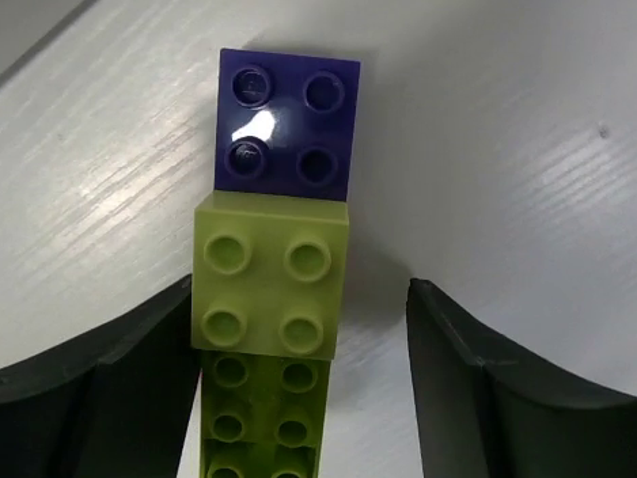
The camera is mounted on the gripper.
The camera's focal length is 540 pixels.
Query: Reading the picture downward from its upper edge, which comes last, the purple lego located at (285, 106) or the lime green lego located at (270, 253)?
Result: The lime green lego.
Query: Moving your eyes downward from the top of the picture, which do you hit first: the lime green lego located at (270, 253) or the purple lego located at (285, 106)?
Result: The purple lego.
